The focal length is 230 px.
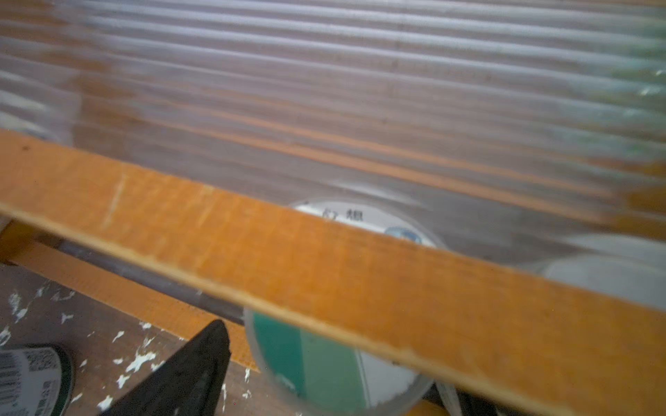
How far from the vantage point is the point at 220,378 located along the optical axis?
9.3cm

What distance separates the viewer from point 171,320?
170 mm

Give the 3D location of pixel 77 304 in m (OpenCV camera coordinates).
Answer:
(-0.220, 0.082, 0.200)

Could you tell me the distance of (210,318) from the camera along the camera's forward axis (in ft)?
0.56

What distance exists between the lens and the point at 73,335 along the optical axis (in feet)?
0.62

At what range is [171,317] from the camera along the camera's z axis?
6.71 inches

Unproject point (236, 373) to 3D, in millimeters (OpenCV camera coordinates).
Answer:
(-72, 116, 171)

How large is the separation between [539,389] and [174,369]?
3.57 inches

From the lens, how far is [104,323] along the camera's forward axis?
192 mm

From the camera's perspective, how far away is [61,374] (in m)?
0.17

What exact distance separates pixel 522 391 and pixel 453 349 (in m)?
0.01

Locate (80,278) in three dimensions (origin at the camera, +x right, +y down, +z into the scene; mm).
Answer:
(-204, 57, 188)

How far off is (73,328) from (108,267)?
0.157 feet

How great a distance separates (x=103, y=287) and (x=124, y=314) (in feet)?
0.09

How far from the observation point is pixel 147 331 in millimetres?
187

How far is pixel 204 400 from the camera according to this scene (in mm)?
83
